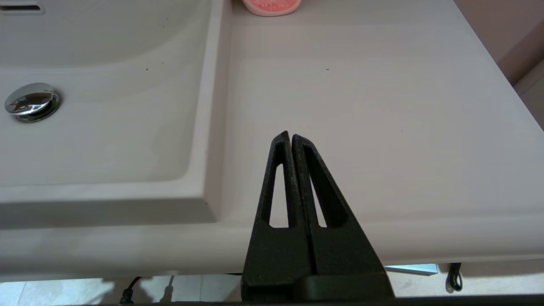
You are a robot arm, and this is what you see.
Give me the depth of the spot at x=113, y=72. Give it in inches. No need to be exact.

17 in.

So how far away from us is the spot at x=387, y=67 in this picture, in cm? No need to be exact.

36 cm.

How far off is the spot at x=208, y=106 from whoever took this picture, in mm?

262 mm.

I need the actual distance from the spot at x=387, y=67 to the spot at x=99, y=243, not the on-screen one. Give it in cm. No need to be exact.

38 cm.

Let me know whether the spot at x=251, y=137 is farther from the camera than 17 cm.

Yep.

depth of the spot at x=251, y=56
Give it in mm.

373 mm.

